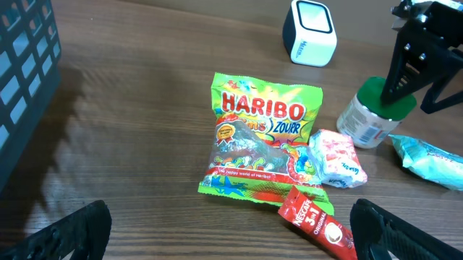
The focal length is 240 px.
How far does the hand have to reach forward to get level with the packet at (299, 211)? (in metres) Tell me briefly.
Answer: Estimated 0.098 m.
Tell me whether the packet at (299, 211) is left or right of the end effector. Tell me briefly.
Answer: My answer: right.
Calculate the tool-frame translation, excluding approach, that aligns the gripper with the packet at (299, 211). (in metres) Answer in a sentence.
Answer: It's 0.066 m to the right and 0.098 m down in the gripper's frame.
